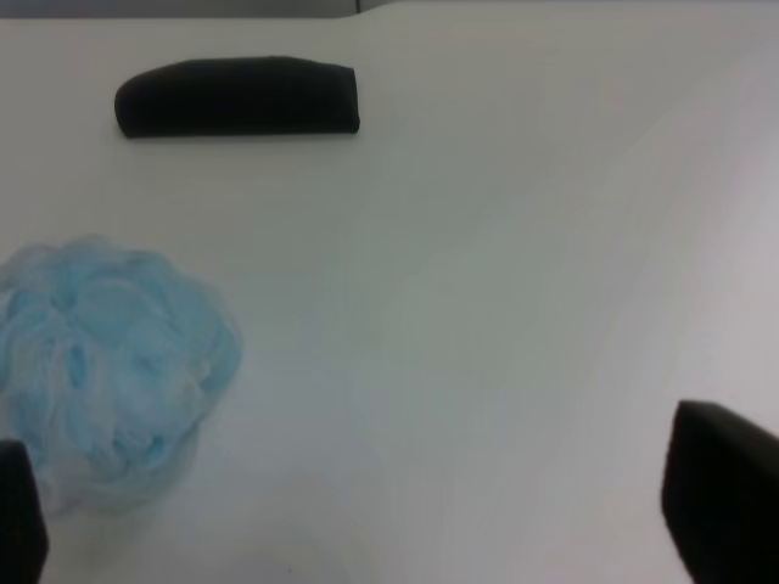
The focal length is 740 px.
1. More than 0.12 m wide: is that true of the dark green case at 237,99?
no
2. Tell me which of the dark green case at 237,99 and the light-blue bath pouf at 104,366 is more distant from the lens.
the dark green case
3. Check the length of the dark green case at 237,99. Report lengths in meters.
around 0.169 m
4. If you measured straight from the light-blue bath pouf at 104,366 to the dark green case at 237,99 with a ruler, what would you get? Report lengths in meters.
around 0.262 m
